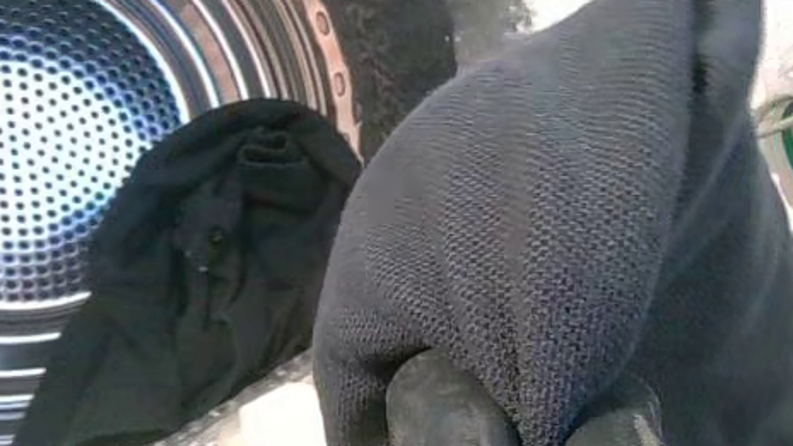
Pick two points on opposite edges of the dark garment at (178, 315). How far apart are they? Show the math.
Physical size ~ 12.6 cm
Edges: (89, 281), (286, 358)
Size in pixels = sqrt((286 - 89)**2 + (358 - 281)**2) = 212 px
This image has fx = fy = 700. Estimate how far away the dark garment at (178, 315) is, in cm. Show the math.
Depth = focal length * physical size / size in pixels = 700 * 12.6 / 212 = 41.6 cm
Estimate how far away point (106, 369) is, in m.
0.37
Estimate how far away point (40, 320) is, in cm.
65.6
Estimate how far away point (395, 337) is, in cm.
9.1
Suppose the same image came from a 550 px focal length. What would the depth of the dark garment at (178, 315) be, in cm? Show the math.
Depth = focal length * physical size / size in pixels = 550 * 12.6 / 212 = 32.7 cm
